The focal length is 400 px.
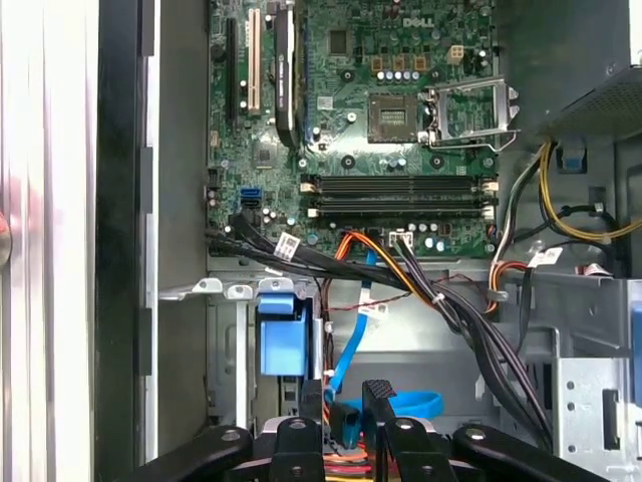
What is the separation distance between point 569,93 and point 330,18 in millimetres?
204

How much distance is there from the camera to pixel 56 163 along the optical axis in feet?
1.192

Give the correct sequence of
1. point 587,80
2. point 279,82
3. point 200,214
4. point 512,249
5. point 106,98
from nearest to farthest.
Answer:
1. point 106,98
2. point 587,80
3. point 279,82
4. point 200,214
5. point 512,249

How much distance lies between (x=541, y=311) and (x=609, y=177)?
16.5cm

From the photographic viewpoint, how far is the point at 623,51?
202 millimetres

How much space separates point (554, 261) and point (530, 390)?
0.081 m

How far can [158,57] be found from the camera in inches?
7.60

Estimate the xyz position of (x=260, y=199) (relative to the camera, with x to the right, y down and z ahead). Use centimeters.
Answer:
(-4.9, -3.9, 33.5)

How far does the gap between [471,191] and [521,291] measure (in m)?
0.092

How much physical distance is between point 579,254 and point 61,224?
454mm

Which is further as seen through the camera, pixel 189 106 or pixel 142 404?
pixel 189 106

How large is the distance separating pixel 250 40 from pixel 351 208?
0.165 m

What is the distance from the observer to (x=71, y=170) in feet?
1.192

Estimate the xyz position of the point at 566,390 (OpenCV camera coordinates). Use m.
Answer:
(0.119, 0.069, 0.188)

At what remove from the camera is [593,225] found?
33.9 cm

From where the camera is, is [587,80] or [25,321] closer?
[587,80]

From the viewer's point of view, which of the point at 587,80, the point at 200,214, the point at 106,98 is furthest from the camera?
the point at 200,214

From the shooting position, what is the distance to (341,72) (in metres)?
0.342

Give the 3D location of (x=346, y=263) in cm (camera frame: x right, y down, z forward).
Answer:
(1.9, 1.2, 27.3)

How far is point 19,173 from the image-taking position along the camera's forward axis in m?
0.364

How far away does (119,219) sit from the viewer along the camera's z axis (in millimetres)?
182

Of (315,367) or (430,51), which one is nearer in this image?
(315,367)

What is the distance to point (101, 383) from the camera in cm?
18.0
